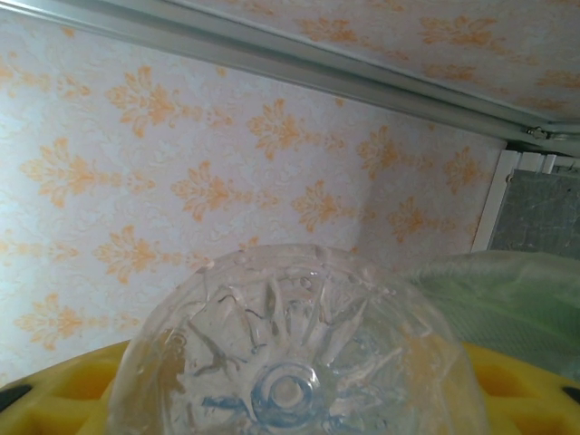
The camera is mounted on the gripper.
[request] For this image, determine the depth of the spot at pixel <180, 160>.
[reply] 33.3 cm
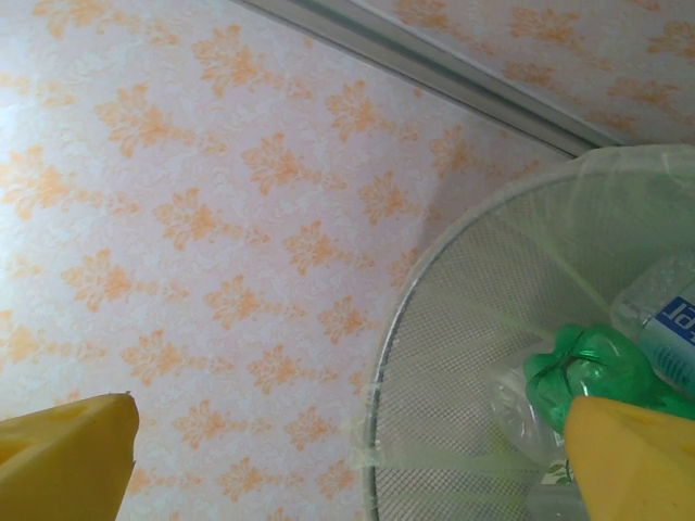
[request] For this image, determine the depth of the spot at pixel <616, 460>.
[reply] 7.8 cm
